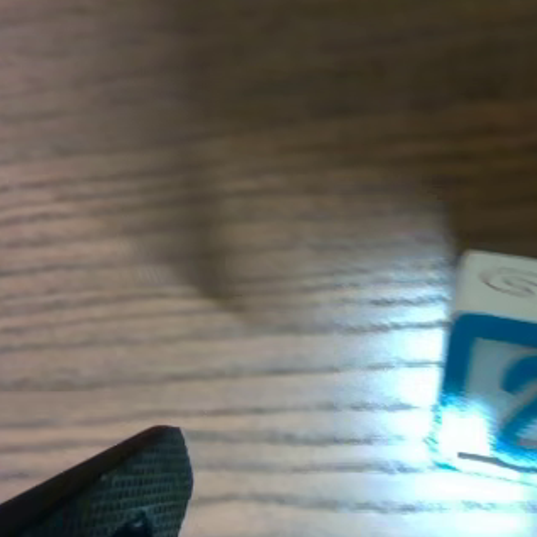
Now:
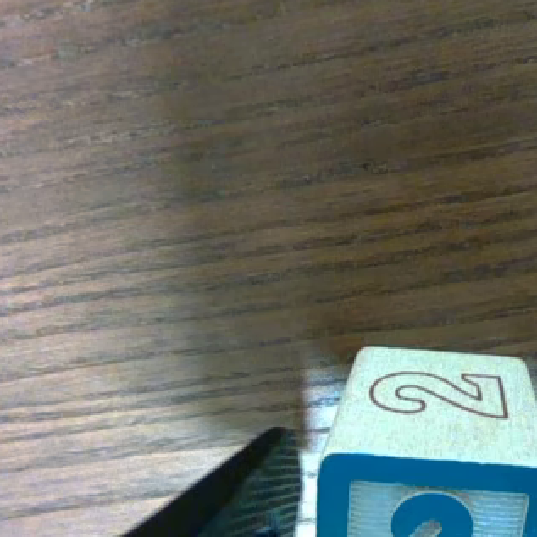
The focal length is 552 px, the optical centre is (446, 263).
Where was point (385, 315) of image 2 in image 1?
[484, 229]
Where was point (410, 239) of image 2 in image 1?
[512, 162]
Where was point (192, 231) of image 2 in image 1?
[326, 145]
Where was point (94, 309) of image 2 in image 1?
[236, 209]
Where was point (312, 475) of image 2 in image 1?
[406, 369]
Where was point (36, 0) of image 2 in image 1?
out of view
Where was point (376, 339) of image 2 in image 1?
[474, 250]
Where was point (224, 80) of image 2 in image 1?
[366, 14]
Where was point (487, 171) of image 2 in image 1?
out of view
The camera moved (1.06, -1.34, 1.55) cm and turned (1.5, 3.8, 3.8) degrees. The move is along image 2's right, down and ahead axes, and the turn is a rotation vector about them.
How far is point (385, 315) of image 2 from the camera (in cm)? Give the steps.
In image 1: (484, 229)
Lens distortion: small
With the camera's turn undone = (484, 229) rotated by (-1.5, -3.8, -3.8) degrees = (445, 242)
Disparity in y = 242 - 315 = -73 px
Pixels from centre = 242 - 263 = -21 px
Depth = (focal length · move down - pixels from centre · move ahead) / disparity = (552 · (-1.34) - (-21) · 1.55) / (-73) = (-739.68 - (-32.55)) / (-73) = -707.13 / (-73) = 9.7 cm
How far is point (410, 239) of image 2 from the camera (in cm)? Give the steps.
In image 1: (512, 162)
Lens distortion: small
With the camera's turn undone = (512, 162) rotated by (-1.5, -3.8, -3.8) degrees = (469, 174)
Disparity in y = 174 - 239 = -65 px
Pixels from centre = 174 - 263 = -89 px
Depth = (focal length · move down - pixels from centre · move ahead) / disparity = (552 · (-1.34) - (-89) · 1.55) / (-65) = (-739.68 - (-137.95)) / (-65) = -601.73 / (-65) = 9.3 cm
